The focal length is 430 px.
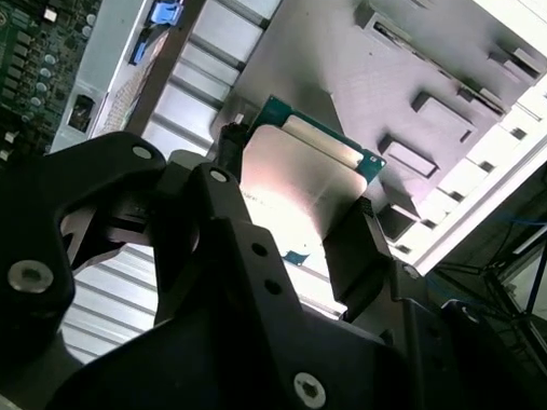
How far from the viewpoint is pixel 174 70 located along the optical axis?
36.2cm

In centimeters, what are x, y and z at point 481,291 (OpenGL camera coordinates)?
(73.5, -30.8, -153.6)

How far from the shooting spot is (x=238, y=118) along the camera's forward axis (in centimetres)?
34.4

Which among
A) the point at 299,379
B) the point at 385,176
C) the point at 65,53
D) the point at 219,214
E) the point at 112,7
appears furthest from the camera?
the point at 385,176

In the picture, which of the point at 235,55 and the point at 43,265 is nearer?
the point at 43,265

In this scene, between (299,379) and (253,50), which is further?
(253,50)

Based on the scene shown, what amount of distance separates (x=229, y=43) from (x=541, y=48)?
0.259 m

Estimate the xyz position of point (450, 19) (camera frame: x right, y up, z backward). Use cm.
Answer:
(13.9, 14.5, -34.4)

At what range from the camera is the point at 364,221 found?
145 mm

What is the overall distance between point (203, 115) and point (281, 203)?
0.839 ft

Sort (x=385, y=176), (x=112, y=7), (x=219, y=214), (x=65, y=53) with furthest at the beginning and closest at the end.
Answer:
1. (x=385, y=176)
2. (x=65, y=53)
3. (x=112, y=7)
4. (x=219, y=214)

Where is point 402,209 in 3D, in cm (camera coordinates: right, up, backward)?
(11.7, -0.5, -39.5)

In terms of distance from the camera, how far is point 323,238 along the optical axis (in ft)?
0.510

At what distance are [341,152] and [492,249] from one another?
1.565 meters

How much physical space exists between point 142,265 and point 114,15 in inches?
14.06

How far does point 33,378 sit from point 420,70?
1.213 ft

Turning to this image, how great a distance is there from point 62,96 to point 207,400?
35.4 cm

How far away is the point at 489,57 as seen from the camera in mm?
360

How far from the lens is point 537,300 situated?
1.496 metres

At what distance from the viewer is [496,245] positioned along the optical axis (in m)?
1.516

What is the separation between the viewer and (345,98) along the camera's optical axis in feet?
1.239

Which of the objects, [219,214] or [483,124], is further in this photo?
[483,124]

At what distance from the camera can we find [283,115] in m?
0.162
